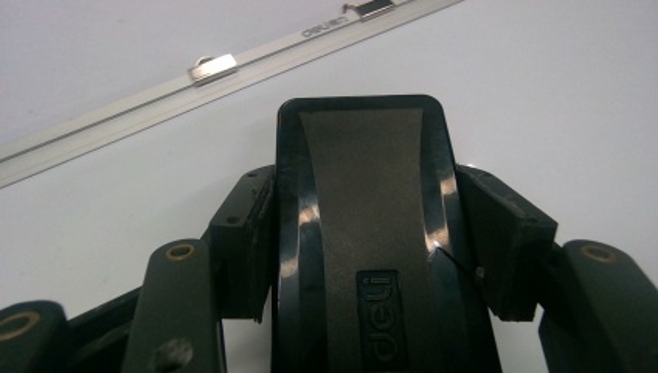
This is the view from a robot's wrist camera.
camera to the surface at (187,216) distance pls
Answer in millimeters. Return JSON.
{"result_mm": 113}
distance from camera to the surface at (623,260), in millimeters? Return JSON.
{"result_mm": 60}
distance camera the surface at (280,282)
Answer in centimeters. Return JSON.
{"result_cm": 7.6}
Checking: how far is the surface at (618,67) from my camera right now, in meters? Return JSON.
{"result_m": 0.146}
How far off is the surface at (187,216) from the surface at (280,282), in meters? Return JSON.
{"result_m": 0.053}
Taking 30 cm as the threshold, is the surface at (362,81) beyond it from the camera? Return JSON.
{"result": false}
